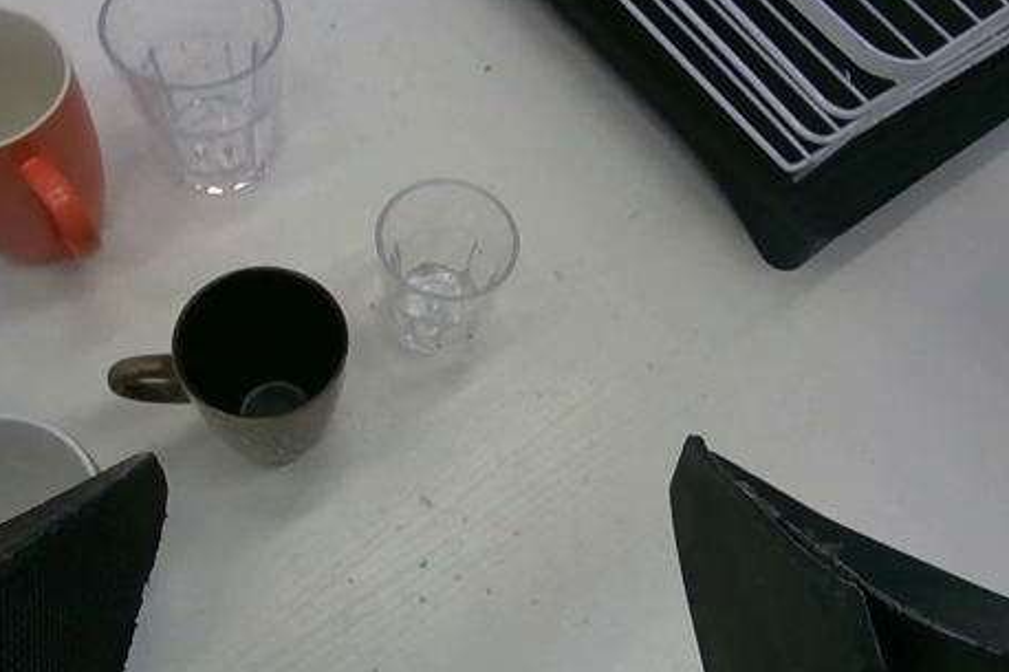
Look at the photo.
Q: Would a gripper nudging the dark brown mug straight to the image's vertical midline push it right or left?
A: right
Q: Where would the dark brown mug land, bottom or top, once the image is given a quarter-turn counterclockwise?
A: bottom
